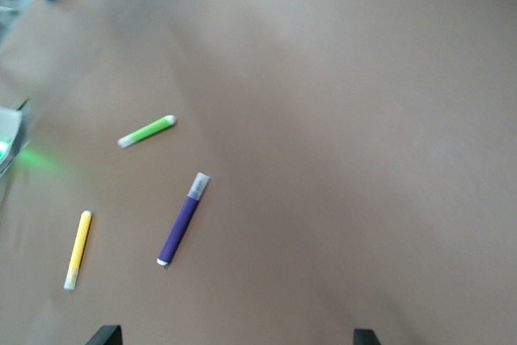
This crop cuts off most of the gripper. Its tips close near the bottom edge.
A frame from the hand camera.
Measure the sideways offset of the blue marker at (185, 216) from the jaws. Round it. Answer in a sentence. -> Measured left/right from the fingertips, the blue marker at (185, 216) sits 9 cm left.
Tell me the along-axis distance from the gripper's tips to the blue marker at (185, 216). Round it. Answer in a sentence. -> Along the gripper's pointing direction, the blue marker at (185, 216) lies ahead of the fingertips by 35 cm.
